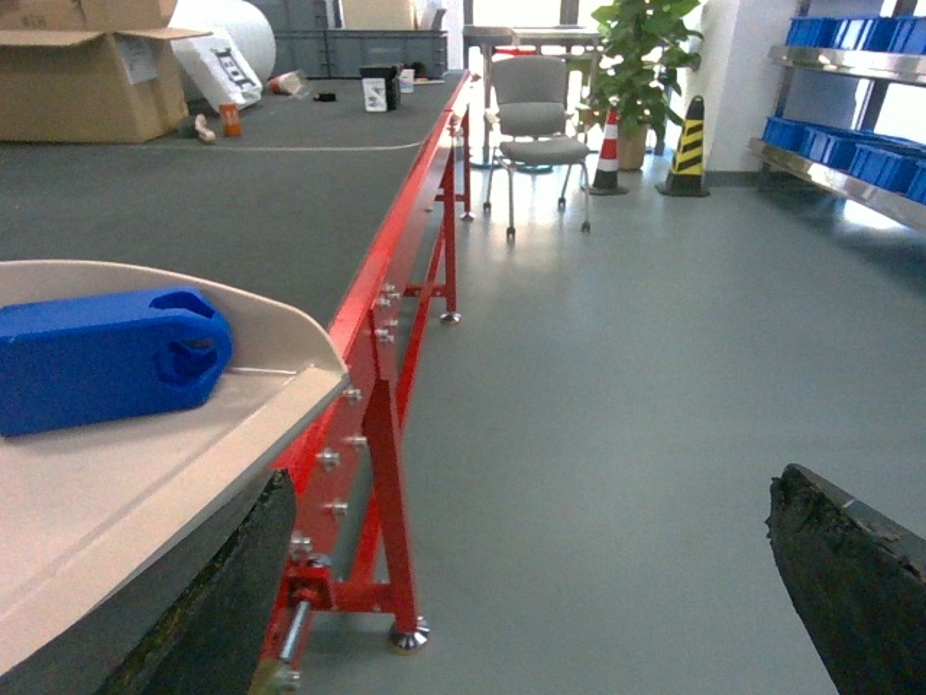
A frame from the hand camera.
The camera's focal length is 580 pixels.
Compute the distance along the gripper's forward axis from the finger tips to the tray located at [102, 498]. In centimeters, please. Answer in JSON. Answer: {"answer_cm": 8.8}
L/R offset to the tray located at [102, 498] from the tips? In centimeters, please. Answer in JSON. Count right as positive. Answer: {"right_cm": -15.5}
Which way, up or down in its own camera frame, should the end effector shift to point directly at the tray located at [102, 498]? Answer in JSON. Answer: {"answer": "down"}
